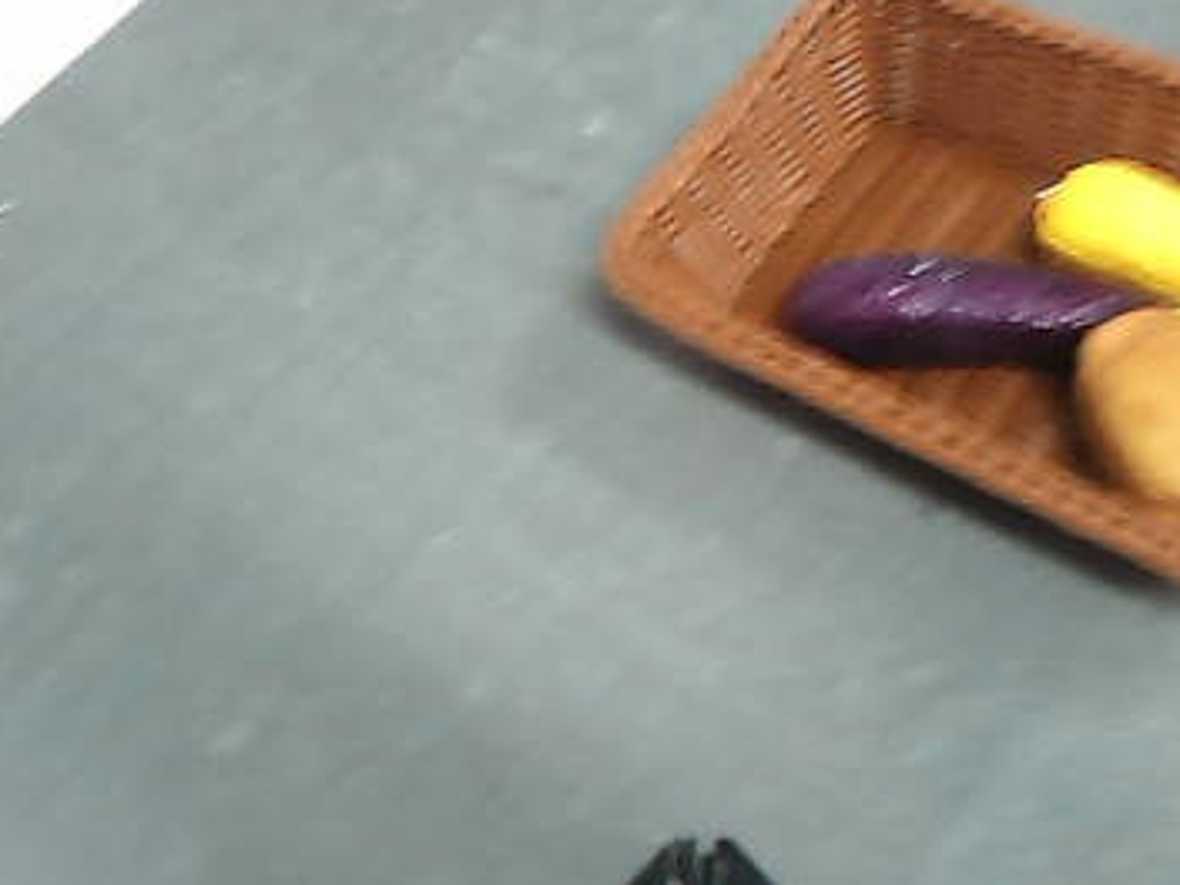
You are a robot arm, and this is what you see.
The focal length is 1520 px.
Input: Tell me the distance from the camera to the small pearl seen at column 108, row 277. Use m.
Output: There isn't a small pearl in this view.
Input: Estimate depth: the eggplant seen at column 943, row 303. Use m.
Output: Around 0.558 m.
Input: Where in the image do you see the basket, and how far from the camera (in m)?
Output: column 709, row 196, 0.612 m
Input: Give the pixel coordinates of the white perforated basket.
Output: I'd need a view that shows the white perforated basket, and this one doesn't.
